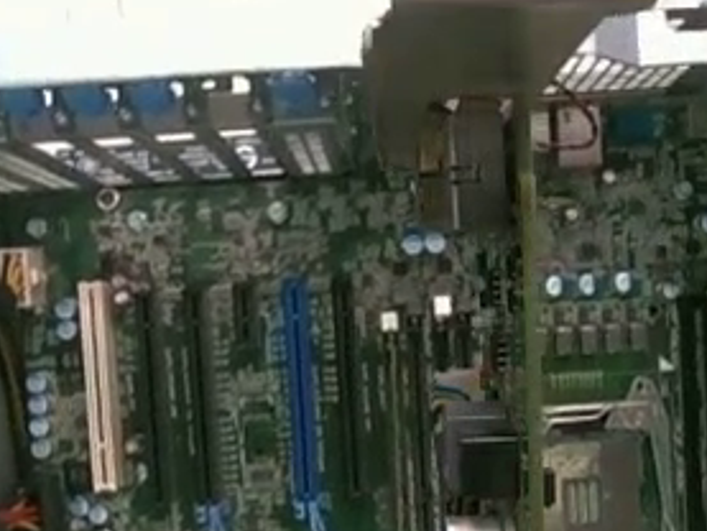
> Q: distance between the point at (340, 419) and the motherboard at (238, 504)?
roughly 5.6 centimeters
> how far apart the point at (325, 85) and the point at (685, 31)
roughly 10.7 centimeters
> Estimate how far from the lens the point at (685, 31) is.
roughly 29.1 centimeters
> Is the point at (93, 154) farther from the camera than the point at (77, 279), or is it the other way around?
the point at (77, 279)
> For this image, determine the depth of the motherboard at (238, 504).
roughly 41.7 centimeters
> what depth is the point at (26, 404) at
roughly 42.3 centimeters
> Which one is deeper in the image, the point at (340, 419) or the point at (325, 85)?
the point at (340, 419)
